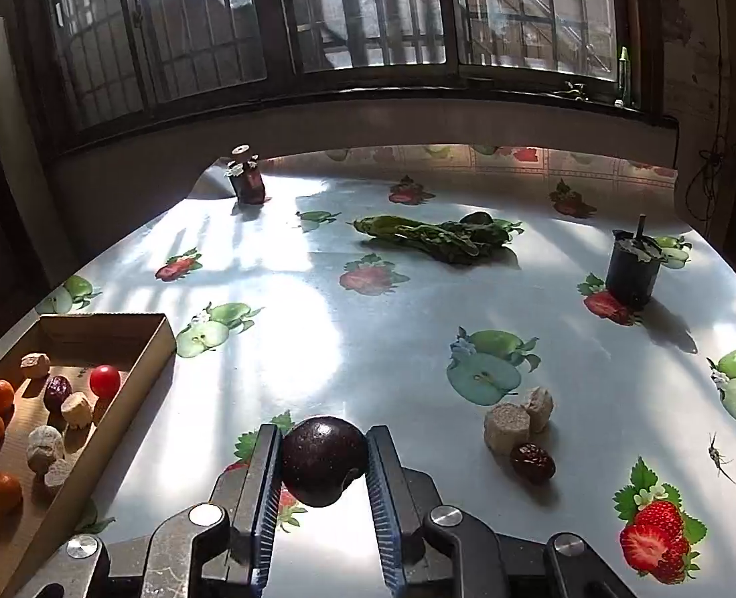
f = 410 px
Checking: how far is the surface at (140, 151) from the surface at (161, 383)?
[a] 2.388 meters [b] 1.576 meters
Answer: [b]
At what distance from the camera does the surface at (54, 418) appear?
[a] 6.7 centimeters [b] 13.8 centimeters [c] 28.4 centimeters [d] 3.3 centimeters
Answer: [c]
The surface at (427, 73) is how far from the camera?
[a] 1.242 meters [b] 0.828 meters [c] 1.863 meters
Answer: [a]
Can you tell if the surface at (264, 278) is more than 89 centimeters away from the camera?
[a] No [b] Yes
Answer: [a]
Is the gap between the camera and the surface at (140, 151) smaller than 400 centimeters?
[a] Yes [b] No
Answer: [a]
